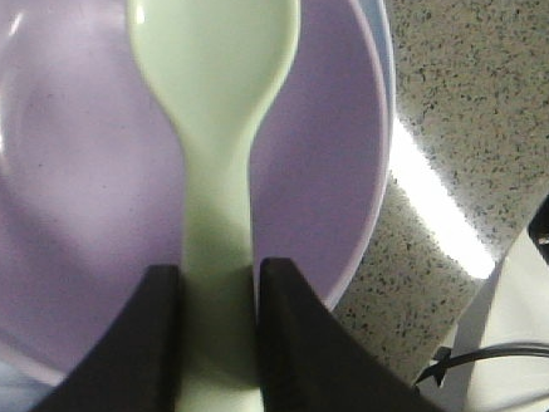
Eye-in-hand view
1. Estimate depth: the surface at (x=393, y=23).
Approximately 26.2 centimetres.
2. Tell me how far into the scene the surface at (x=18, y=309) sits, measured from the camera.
I'd say 15.9 centimetres.
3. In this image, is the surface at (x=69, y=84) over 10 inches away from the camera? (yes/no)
no
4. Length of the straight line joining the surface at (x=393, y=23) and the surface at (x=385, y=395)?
Best guess: 21.3 centimetres.
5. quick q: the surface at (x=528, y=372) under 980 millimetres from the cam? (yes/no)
yes
